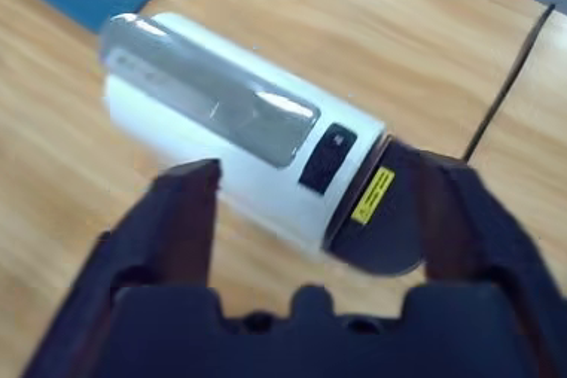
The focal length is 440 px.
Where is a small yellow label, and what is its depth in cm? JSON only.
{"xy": [381, 182], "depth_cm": 33.5}
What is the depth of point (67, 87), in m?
0.56
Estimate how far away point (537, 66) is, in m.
0.53
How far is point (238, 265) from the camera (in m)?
0.49
